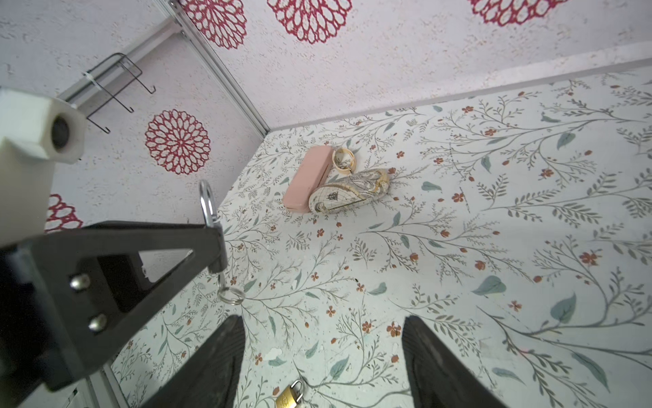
Operator: In the image, should the pink case at (313, 170) move up or down to reach the brass padlock?
A) up
B) down
Robot: B
Operator: Camera-relative depth: does the pink case at (313, 170) move closer or farther to get to the brass padlock?
A) farther
B) closer
Robot: B
Operator: What lateral direction should the gripper take to approach the brass padlock?
A) right
B) left
Robot: B
Operator: Tell me if the pink case at (313, 170) is on the left or right side of the fingertips as seen in the image.
A) left
B) right
Robot: A
